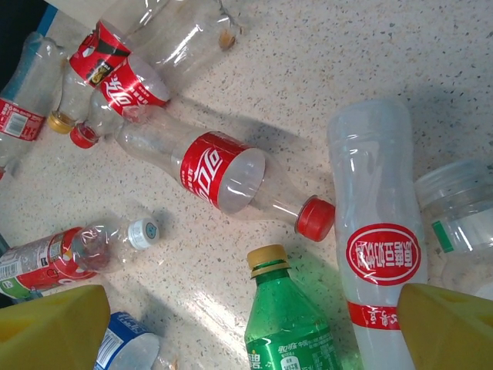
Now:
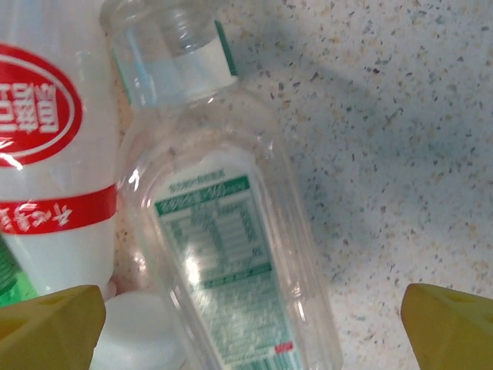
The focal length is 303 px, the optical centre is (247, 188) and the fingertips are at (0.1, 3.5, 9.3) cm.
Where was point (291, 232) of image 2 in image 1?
out of view
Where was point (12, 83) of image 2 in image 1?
[394, 242]
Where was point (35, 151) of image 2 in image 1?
[400, 277]
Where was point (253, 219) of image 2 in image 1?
out of view
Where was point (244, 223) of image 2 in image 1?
out of view
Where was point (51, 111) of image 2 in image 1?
[409, 255]
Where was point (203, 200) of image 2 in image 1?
out of view
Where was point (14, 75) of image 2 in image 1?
[395, 237]
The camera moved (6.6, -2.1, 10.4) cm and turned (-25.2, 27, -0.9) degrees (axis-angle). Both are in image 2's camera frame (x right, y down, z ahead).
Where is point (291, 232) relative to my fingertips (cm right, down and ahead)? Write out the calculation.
Same point in image 1: out of view, so can't triangulate
Depth ≈ 15.2 cm
Right of the camera = (x − centre x) × depth ÷ focal length = (291 − 247) × 15.2 ÷ 303 = 2.2 cm
Down from the camera = (y − centre y) × depth ÷ focal length = (232 − 188) × 15.2 ÷ 303 = 2.2 cm
Offset = (right, down, depth) − fingertips = (2.2, 2.2, 15.2) − (0.1, 3.5, 9.3) = (2.1, -1.3, 5.9) cm
Between the fingers? no
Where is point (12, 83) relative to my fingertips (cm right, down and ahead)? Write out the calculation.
Same point in image 1: (394, 242)
Lens distortion: small
With the camera's turn undone = (394, 242) rotated by (25.2, -27, 0.9) degrees = (241, 106)
Shift in x = 241 − 12 = 229 px
Pixels from centre = 241 − 247 = -6 px
Depth = (focal length × move right − pixels from centre × move ahead) ÷ shift = (303 × 6.6 − (-6) × 10.4) ÷ 229 = (1999.8 − (-62.4)) ÷ 229 = 2062.2 ÷ 229 = 9.0 cm
Right of the camera = (x − centre x) × depth ÷ focal length = (12 − 247) × 9.0 ÷ 303 = -7.0 cm
Down from the camera = (y − centre y) × depth ÷ focal length = (83 − 188) × 9.0 ÷ 303 = -3.1 cm
Offset = (right, down, depth) − fingertips = (-7.0, -3.1, 9.0) − (0.1, 3.5, 9.3) = (-7.1, -6.6, -0.3) cm
Between the fingers? no
